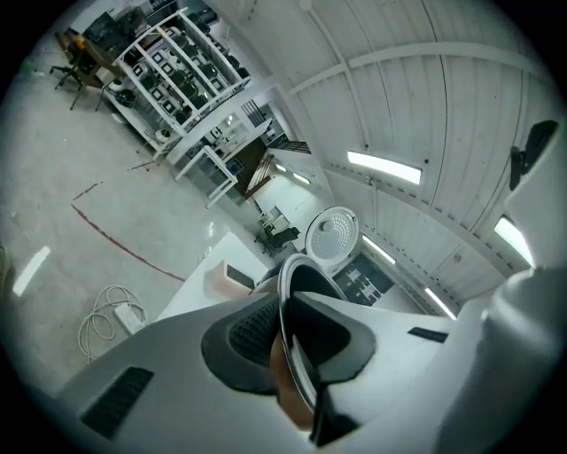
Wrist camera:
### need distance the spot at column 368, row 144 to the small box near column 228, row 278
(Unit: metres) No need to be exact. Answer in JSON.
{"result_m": 2.6}

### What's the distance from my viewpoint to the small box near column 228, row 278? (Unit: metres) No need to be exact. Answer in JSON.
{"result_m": 0.3}

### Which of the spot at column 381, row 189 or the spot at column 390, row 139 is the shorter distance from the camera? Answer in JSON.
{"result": "spot at column 390, row 139"}

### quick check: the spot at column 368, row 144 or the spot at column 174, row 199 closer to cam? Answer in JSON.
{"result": "spot at column 174, row 199"}

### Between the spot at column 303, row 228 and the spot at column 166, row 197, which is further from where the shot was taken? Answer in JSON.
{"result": "spot at column 303, row 228"}

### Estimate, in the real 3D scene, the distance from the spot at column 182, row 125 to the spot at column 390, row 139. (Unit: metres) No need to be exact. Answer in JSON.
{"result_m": 3.1}

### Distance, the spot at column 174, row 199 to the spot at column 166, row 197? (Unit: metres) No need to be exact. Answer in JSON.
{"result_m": 0.1}

